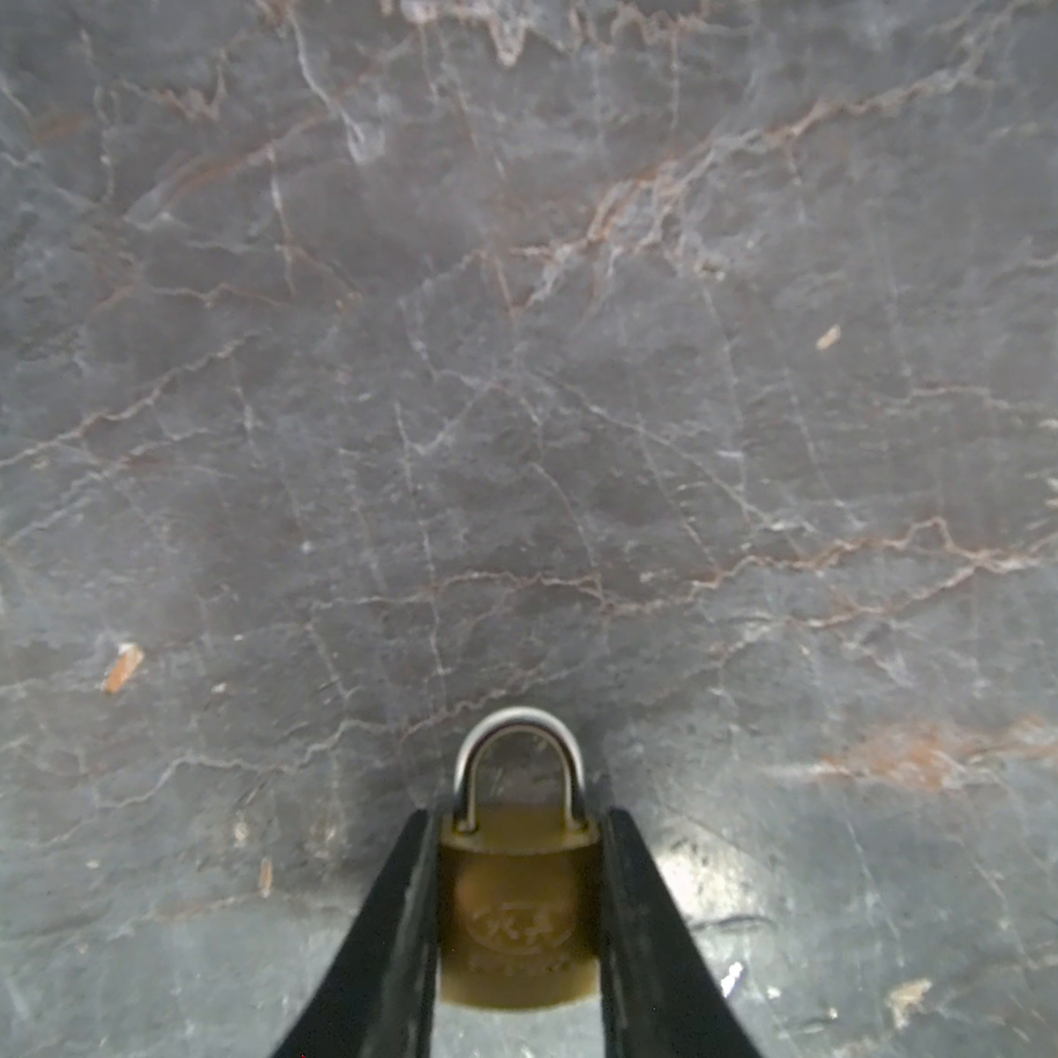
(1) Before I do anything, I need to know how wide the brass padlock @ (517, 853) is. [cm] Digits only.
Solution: 2.3
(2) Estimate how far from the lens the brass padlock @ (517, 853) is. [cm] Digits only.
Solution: 8.2
